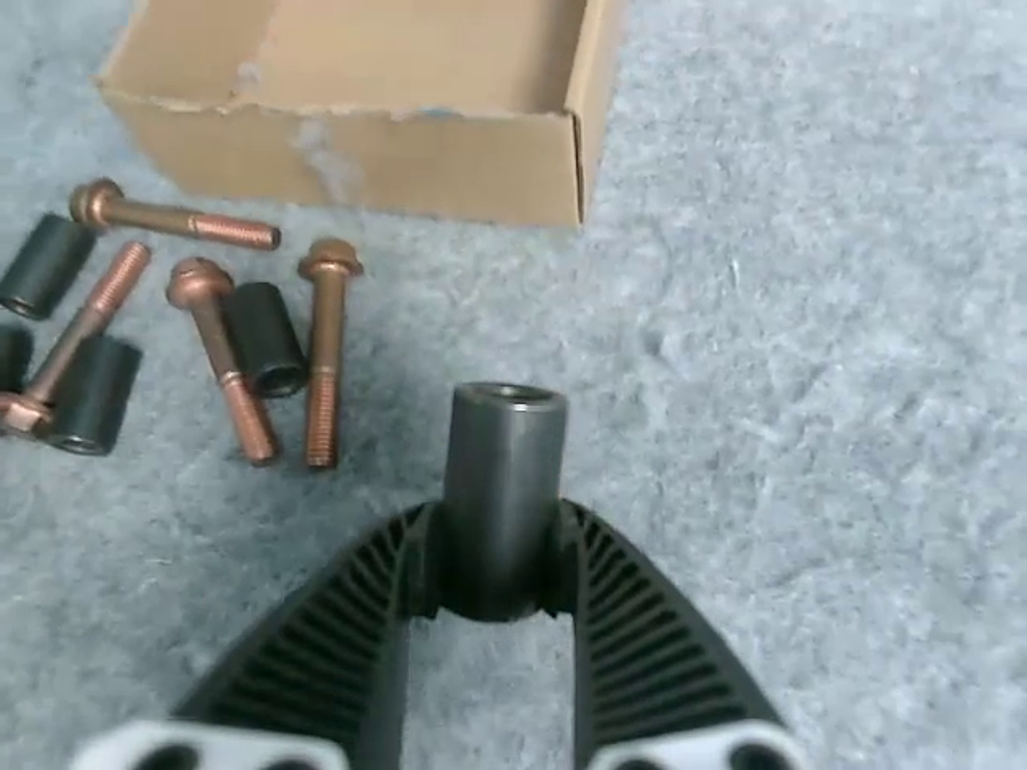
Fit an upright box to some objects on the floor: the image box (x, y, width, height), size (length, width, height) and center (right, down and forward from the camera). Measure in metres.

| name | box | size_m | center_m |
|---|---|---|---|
| copper bolt | [69, 178, 212, 72] | [0.073, 0.016, 0.015] | [-0.116, -0.059, 0.258] |

